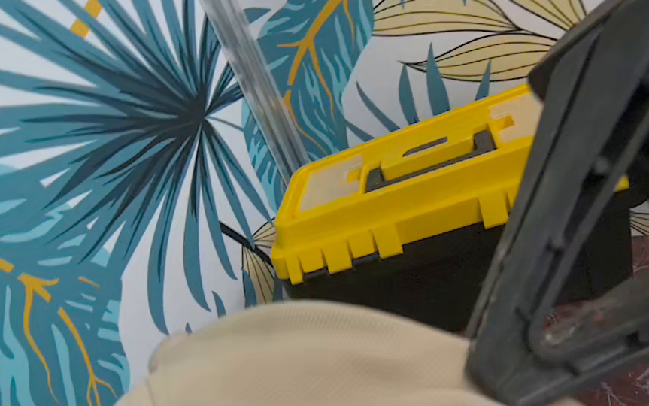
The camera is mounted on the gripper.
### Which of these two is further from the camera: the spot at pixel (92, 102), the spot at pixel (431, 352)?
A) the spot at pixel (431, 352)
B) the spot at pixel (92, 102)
B

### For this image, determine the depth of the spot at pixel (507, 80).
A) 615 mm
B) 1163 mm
A

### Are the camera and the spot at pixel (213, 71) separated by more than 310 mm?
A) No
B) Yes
B

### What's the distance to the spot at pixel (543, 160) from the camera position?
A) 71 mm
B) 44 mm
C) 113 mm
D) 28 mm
C

